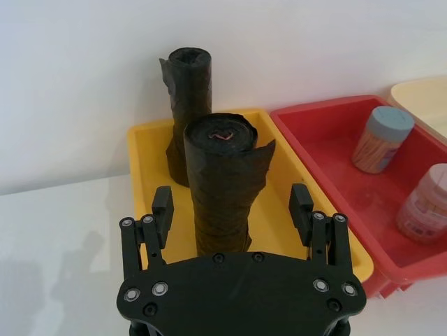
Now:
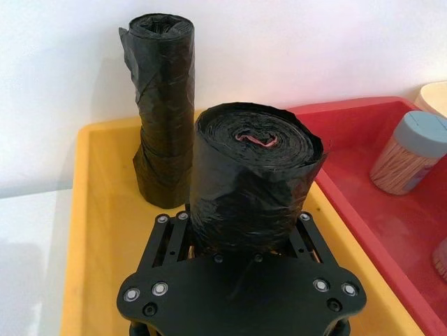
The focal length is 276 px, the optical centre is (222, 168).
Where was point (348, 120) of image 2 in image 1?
[332, 115]
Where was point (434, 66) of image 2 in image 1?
[402, 69]
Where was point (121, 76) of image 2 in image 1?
[160, 90]
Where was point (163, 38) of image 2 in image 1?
[191, 67]
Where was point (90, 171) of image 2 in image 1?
[139, 159]
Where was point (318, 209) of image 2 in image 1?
[301, 178]
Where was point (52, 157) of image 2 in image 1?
[105, 152]
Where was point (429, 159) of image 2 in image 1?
[393, 143]
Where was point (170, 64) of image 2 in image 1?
[196, 83]
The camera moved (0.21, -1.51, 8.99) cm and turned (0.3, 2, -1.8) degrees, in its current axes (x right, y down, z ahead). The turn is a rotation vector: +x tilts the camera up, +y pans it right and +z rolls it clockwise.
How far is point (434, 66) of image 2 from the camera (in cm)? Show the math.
Match in image 1: (402, 69)
Lens distortion: small
Corrected for the turn = (402, 69) rotated by (-0.3, -2, 1.8) degrees = (391, 78)
Parallax in x = 391 - 434 = -43 px
Pixels from centre = 391 - 222 = 169 px
Depth = (focal length * move right - pixels from centre * move ahead) / parallax = (276 * 0.21 - 169 * 8.99) / (-43) = (57.96 - 1519.31) / (-43) = -1461.35 / (-43) = 34.0 cm
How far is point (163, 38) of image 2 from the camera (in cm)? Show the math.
Match in image 1: (191, 67)
Lens distortion: small
Corrected for the turn = (191, 67) rotated by (-0.3, -2, 1.8) degrees = (184, 67)
Parallax in y = 67 - 38 = 29 px
Pixels from centre = 67 - 168 = -101 px
Depth = (focal length * move down - pixels from centre * move ahead) / parallax = (276 * (-1.51) - (-101) * 8.99) / 29 = (-416.76 - (-907.99)) / 29 = 491.23 / 29 = 16.9 cm
